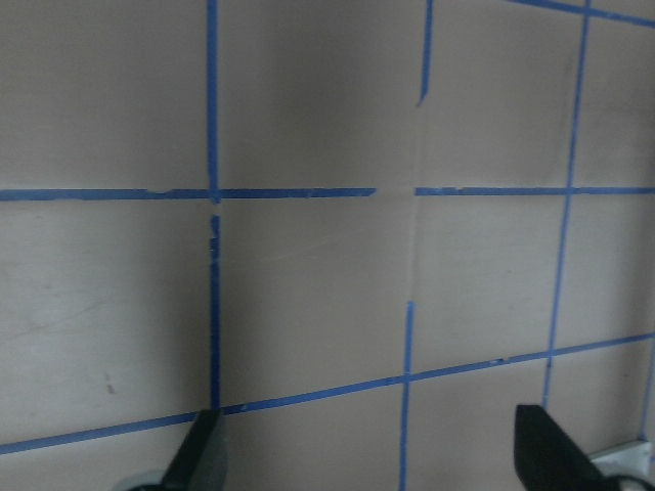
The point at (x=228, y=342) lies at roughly 51.5 cm from the camera.
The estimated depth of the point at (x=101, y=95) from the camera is 43.5 cm.
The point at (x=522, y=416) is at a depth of 14.0 cm.
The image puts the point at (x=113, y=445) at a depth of 48.4 cm.
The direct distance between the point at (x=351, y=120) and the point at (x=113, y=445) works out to 42.6 cm.
